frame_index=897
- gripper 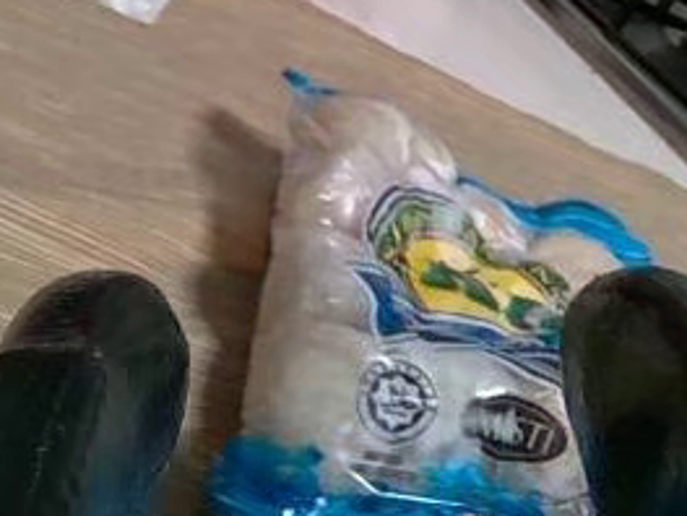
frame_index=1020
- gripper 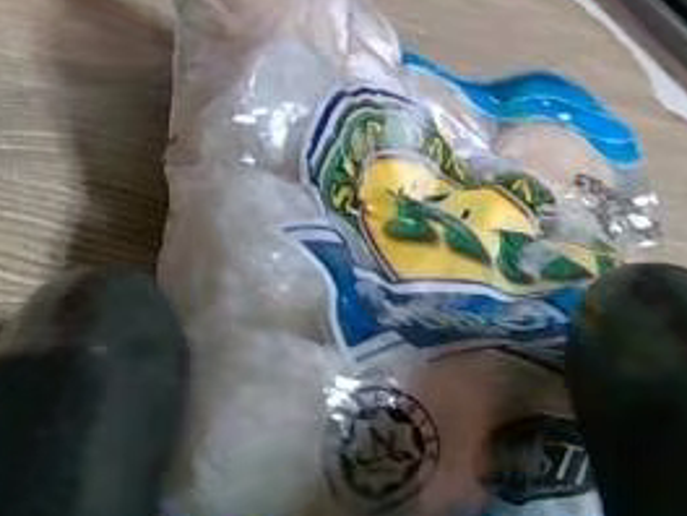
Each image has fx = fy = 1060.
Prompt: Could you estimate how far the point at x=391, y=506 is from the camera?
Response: Estimated at 97 mm.

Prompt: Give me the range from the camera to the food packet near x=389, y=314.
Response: The food packet near x=389, y=314 sits about 115 mm away.

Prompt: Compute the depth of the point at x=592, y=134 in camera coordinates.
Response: Looks like 185 mm.

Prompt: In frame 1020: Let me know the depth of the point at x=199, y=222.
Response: I'd estimate 122 mm.

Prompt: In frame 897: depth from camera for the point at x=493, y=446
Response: 166 mm.

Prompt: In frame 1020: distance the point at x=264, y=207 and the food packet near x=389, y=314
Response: Just about 20 mm.

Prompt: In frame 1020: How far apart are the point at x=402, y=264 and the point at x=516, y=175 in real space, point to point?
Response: Best guess: 41 mm.

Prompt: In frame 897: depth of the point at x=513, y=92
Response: Roughly 414 mm.

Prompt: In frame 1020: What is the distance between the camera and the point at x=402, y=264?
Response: Looks like 124 mm.

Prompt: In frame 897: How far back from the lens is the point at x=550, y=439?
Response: Maybe 172 mm.

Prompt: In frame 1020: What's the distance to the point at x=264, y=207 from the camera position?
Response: Looks like 123 mm.

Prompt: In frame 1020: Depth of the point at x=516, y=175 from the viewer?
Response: Depth: 158 mm.

